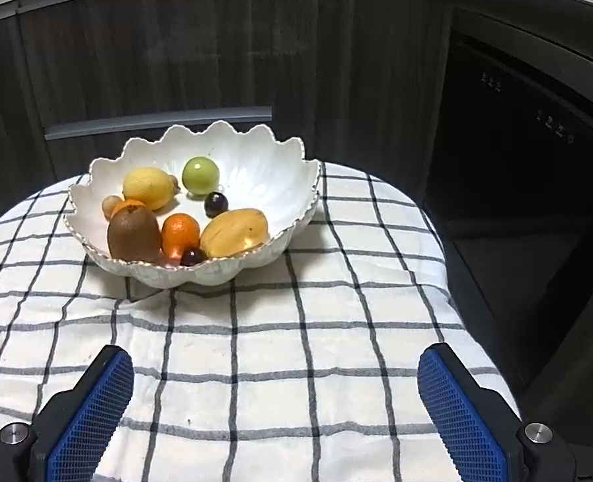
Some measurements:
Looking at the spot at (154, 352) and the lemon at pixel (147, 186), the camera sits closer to the spot at (154, 352).
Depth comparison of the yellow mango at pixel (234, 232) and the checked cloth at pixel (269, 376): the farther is the yellow mango.
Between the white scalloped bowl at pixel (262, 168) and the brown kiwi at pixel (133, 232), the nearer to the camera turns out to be the brown kiwi.
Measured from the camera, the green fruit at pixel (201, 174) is 0.483 m away.
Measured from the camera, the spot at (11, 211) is 0.494 m away.
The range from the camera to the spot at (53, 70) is 0.779 m.
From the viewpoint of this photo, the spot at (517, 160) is 0.617 m away.
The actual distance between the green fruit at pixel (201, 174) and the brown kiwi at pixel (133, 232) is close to 0.143 m.
